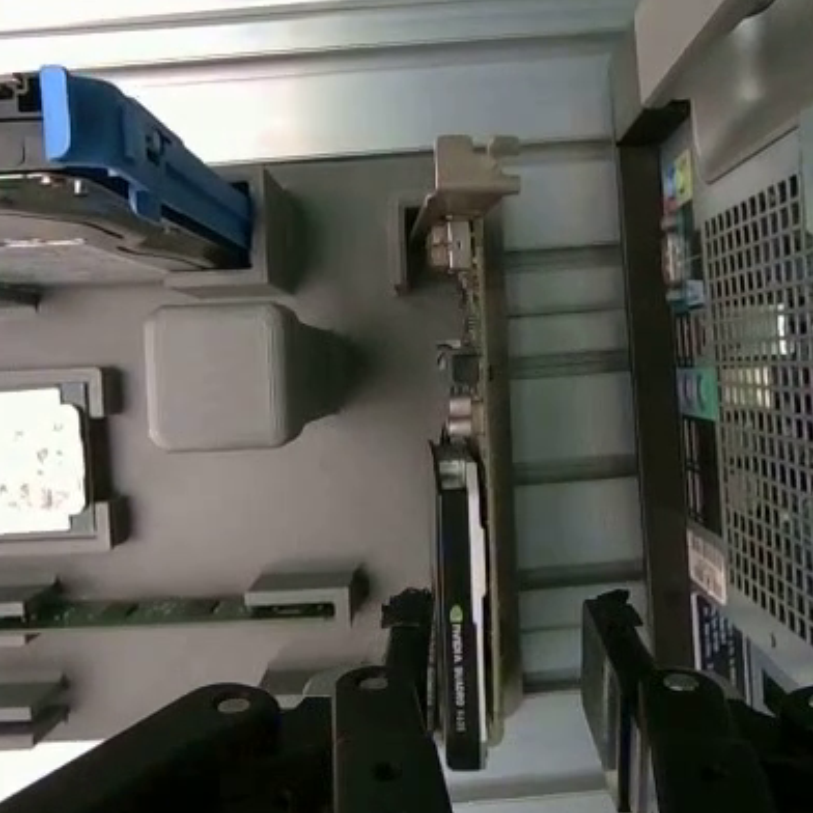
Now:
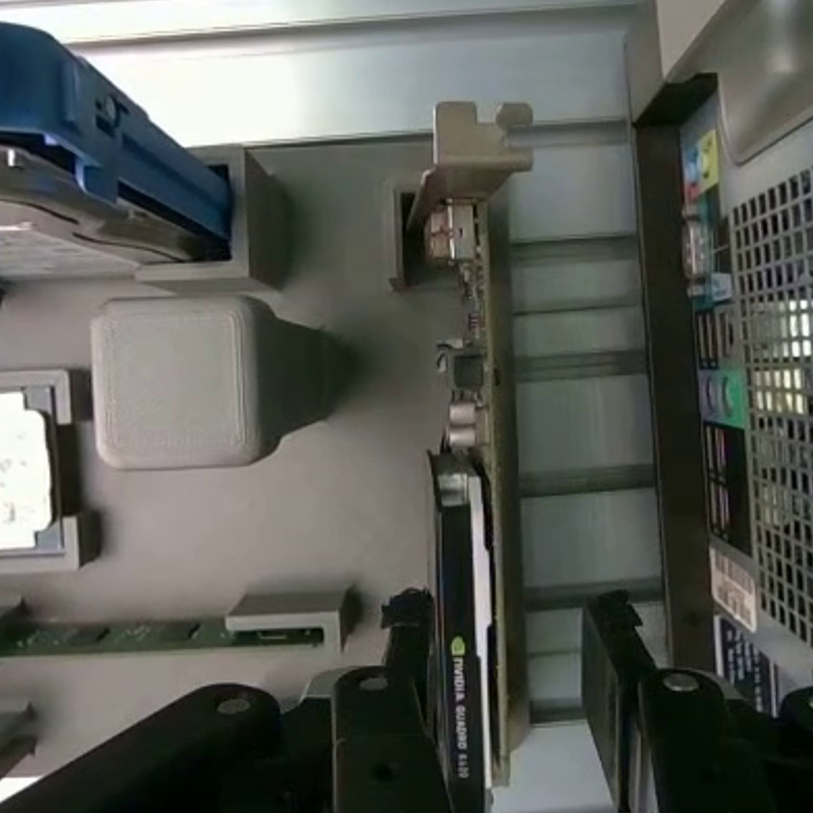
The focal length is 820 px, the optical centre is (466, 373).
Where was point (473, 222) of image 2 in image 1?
[470, 236]
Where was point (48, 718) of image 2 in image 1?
[80, 688]
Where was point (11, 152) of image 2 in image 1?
[78, 182]
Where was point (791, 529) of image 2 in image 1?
[757, 512]
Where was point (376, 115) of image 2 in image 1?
[380, 132]
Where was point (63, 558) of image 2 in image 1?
[95, 540]
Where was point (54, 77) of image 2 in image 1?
[117, 120]
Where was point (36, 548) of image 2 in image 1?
[70, 531]
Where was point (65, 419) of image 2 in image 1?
[97, 413]
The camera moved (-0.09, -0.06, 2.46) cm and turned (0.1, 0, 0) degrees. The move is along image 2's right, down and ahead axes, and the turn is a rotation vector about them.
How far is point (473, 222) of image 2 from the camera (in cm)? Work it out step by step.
Same point in image 1: (470, 236)
Lens distortion: small
Corrected for the turn = (470, 236) rotated by (-0.1, 0, 0) degrees = (470, 237)
Shift in y = 237 − 222 = 15 px
Pixels from centre = 237 − 373 = -136 px
Depth = (focal length × move down − pixels from centre × move ahead) / shift = (820 × (-0.06) − (-136) × 2.46) / 15 = (-49.2 − (-334.56)) / 15 = 285.36 / 15 = 19.0 cm
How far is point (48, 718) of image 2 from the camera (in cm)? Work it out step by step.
Same point in image 1: (80, 688)
Lens distortion: small
Corrected for the turn = (80, 688) rotated by (-0.1, 0, 0) degrees = (80, 690)
Shift in x = 80 − 48 = 32 px
Pixels from centre = 80 − 466 = -386 px
Depth = (focal length × move right − pixels from centre × move ahead) / shift = (820 × (-0.09) − (-386) × 2.46) / 32 = (-73.8 − (-949.56)) / 32 = 875.76 / 32 = 27.4 cm
